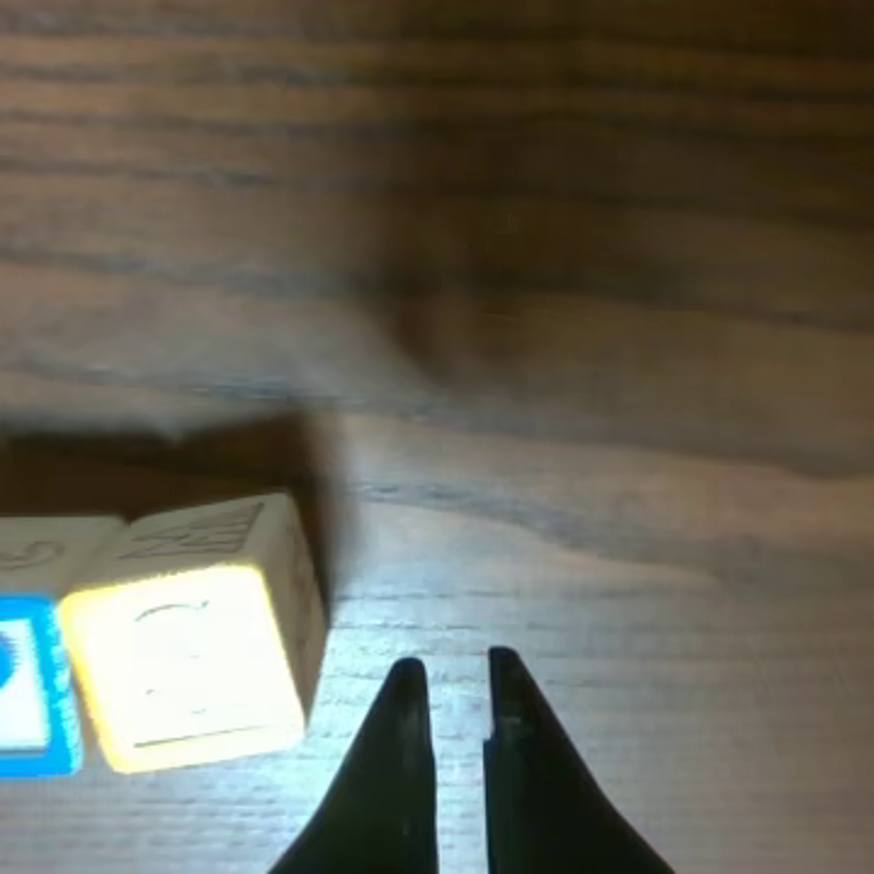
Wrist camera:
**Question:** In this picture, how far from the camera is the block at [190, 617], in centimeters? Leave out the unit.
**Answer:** 11.0

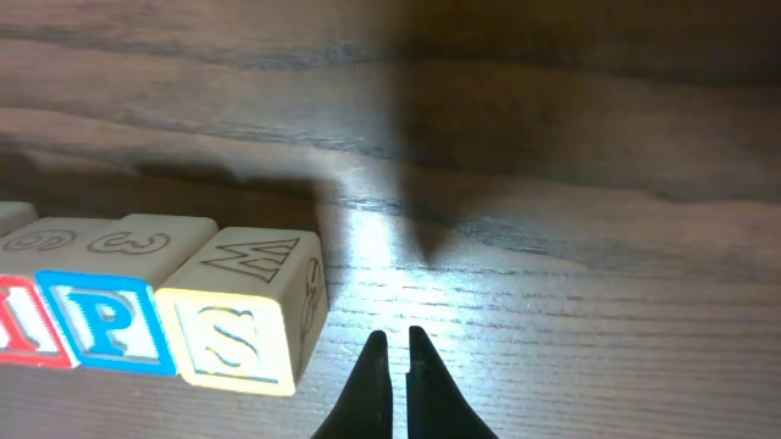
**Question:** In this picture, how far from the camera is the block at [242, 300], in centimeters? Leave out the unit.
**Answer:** 8.5

